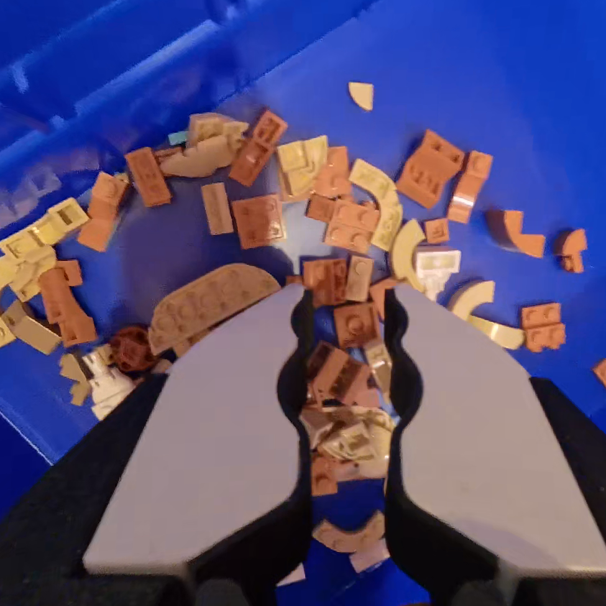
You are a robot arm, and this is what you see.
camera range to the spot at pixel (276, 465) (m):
0.076
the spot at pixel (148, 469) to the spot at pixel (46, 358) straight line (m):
0.120
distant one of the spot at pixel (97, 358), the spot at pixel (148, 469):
spot at pixel (97, 358)
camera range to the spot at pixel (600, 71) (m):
0.182
